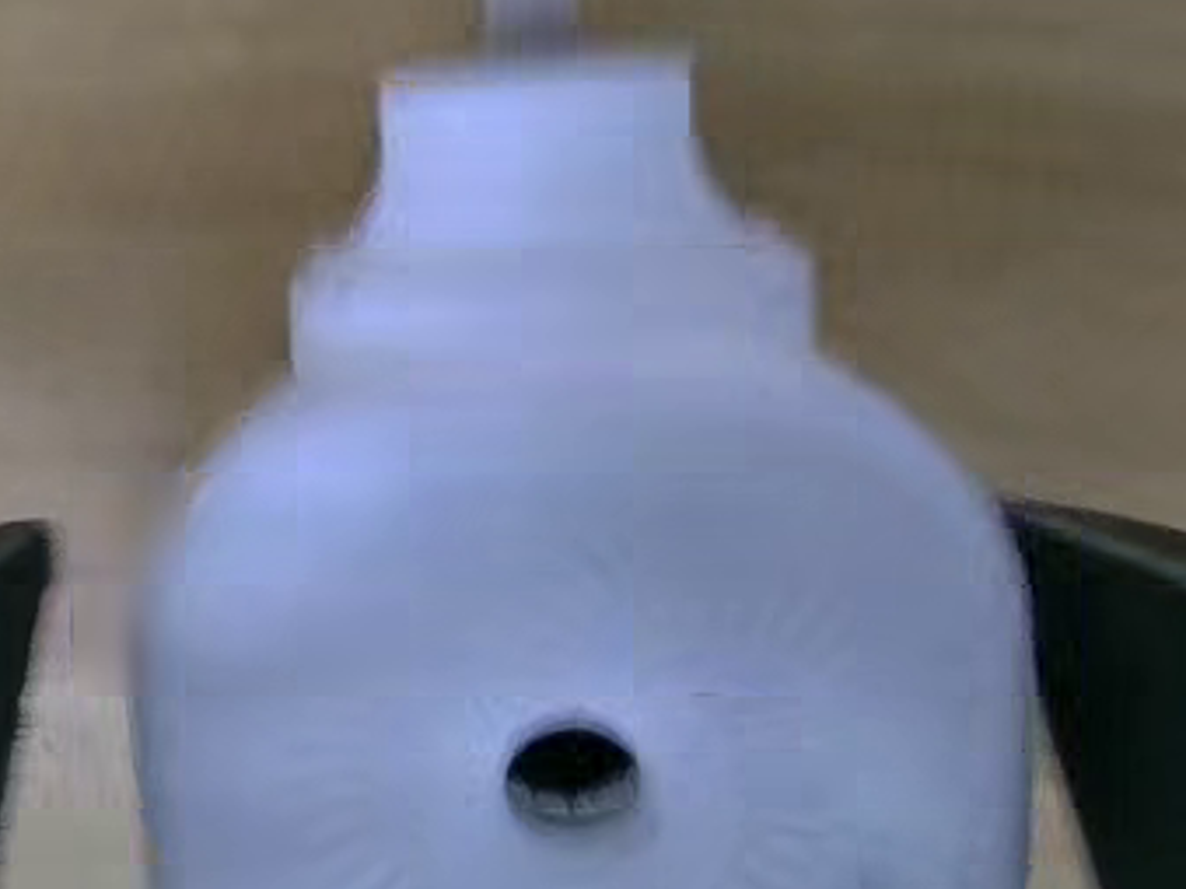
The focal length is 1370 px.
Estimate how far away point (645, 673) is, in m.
0.079
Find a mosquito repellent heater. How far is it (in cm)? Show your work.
Location: (579, 820)
Edges: (187, 504), (991, 504)
Span in the image = 991 - 187 = 804 px
Real span: about 4.9 cm
Distance = focal length * real span / span in the image = 1370 * 4.9 / 804 = 8.3 cm
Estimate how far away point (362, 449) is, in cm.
7.8
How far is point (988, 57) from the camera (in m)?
0.109
